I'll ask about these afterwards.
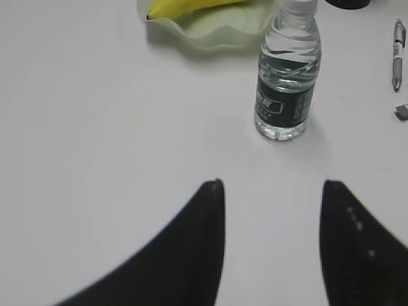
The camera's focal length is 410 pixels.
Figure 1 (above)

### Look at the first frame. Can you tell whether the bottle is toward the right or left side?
right

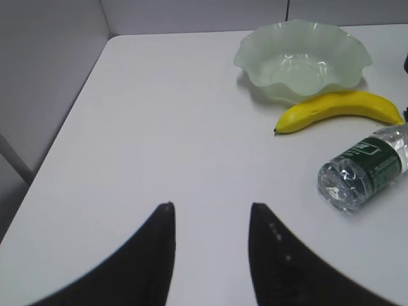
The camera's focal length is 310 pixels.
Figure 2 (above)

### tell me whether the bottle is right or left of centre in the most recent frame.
right

